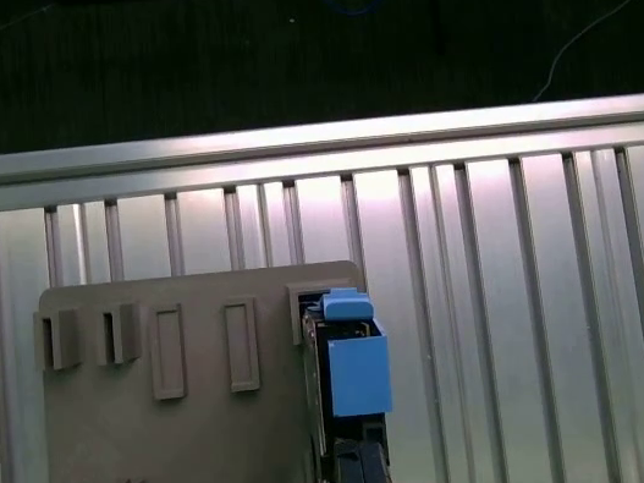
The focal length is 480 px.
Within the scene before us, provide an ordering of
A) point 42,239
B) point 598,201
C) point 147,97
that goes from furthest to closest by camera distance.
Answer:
point 147,97 > point 598,201 > point 42,239

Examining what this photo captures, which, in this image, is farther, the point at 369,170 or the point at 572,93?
the point at 572,93

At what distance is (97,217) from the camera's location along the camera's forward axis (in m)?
0.319

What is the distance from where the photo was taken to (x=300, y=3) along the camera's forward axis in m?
1.153

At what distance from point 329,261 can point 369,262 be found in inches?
1.07

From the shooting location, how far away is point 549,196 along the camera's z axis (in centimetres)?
33.8

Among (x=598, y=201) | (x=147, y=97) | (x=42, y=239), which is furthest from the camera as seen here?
(x=147, y=97)

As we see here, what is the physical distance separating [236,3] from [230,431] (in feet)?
3.575

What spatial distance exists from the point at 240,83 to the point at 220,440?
0.960m

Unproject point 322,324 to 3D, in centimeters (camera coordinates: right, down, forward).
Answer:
(0.0, 2.9, 16.9)

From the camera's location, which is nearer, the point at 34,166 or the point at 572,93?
the point at 34,166

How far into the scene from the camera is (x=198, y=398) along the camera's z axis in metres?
0.305

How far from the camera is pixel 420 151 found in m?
0.336

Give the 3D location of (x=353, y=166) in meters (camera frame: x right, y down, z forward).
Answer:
(0.022, -0.051, 0.332)

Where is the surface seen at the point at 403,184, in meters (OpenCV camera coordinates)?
(0.057, -0.040, 0.337)

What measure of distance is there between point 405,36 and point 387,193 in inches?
37.63

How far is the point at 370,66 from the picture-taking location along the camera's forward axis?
1143 millimetres

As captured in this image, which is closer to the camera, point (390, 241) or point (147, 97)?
point (390, 241)

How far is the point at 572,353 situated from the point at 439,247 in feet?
0.388

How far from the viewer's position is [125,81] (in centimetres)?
111.0

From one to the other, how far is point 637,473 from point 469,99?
0.974 metres

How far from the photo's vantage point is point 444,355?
323mm

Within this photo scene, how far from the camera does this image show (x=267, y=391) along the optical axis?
307 millimetres
